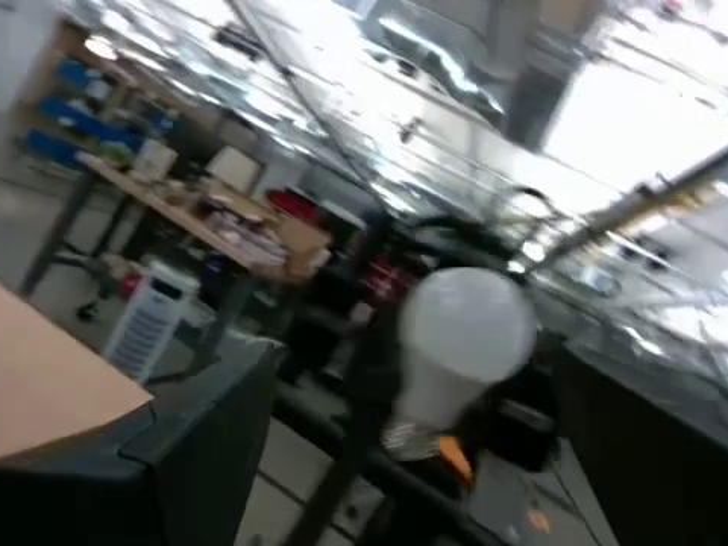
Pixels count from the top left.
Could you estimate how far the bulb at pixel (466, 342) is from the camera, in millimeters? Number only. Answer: 225
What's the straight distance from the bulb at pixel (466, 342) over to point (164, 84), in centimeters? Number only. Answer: 622.8
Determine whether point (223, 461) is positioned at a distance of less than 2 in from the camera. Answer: No
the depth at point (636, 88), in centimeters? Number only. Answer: 281.0
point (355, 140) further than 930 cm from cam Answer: No
